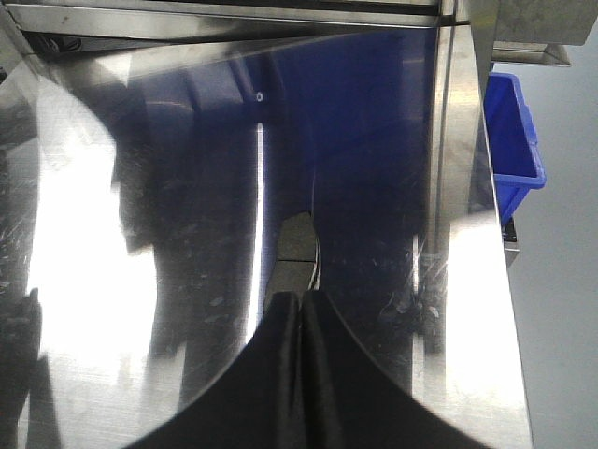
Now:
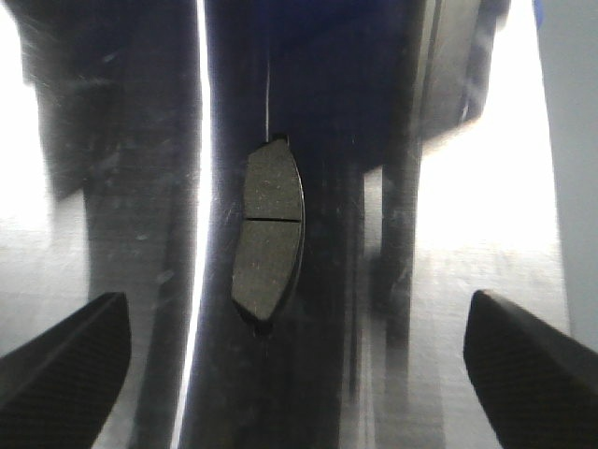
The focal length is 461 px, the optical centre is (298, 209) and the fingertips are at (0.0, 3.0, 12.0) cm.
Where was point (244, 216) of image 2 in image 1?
[277, 259]
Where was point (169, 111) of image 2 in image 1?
[233, 199]
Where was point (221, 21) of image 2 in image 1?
[274, 146]
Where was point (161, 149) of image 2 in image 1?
[225, 221]
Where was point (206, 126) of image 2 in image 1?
[260, 207]
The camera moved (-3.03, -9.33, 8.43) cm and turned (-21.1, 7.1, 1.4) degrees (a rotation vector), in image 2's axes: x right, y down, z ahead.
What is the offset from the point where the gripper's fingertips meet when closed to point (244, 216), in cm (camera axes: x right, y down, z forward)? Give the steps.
Same point in image 1: (277, 259)
Lens distortion: small
With the camera's turn undone = (277, 259) rotated by (21.1, -7.1, -1.4) degrees = (216, 87)
Shift in y = 87 - 216 = -129 px
Pixels from centre = 87 - 209 = -122 px
Depth = (focal length * move down - pixels from centre * move ahead) / shift = (461 * (-9.33) - (-122) * 8.43) / (-129) = (-4301.13 - (-1028.46)) / (-129) = -3272.67 / (-129) = 25.4 cm
Right of the camera = (x - centre x) * depth / focal length = (244 - 298) * 25.4 / 461 = -3.0 cm
Down from the camera = (y - centre y) * depth / focal length = (216 - 209) * 25.4 / 461 = 0.4 cm
Offset = (right, down, depth) - fingertips = (-3.0, 0.4, 25.4) - (0.0, 3.0, 12.0) = (-3.0, -2.6, 13.4) cm
Between the fingers? no
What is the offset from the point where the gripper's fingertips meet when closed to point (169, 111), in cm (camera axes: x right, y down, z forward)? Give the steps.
Same point in image 1: (233, 199)
Lens distortion: small
With the camera's turn undone = (233, 199) rotated by (21.1, -7.1, -1.4) degrees = (162, 19)
Shift in y = 19 - 111 = -92 px
Pixels from centre = 19 - 209 = -190 px
Depth = (focal length * move down - pixels from centre * move ahead) / shift = (461 * (-9.33) - (-190) * 8.43) / (-92) = (-4301.13 - (-1601.7)) / (-92) = -2699.43 / (-92) = 29.3 cm
Right of the camera = (x - centre x) * depth / focal length = (169 - 298) * 29.3 / 461 = -8.2 cm
Down from the camera = (y - centre y) * depth / focal length = (111 - 209) * 29.3 / 461 = -6.2 cm
Offset = (right, down, depth) - fingertips = (-8.2, -6.2, 29.3) - (0.0, 3.0, 12.0) = (-8.2, -9.2, 17.3) cm
Between the fingers? no
